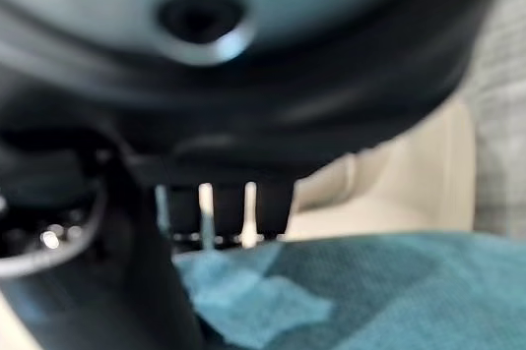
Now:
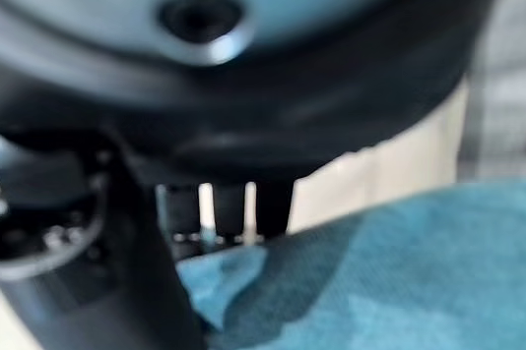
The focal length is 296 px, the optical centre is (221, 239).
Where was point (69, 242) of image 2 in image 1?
moved
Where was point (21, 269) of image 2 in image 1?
moved
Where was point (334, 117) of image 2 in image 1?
on the gripper
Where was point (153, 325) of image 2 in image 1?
on the gripper
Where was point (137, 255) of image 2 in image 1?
on the gripper
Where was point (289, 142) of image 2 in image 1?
on the gripper
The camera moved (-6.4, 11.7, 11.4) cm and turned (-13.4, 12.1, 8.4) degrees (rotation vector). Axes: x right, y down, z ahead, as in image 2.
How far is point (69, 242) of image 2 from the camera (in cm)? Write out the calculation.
In image 1: it moved, so can't triangulate
Estimated depth: about 7.7 cm
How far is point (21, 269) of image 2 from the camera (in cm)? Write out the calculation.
In image 1: it moved, so can't triangulate
Estimated depth: about 7.4 cm
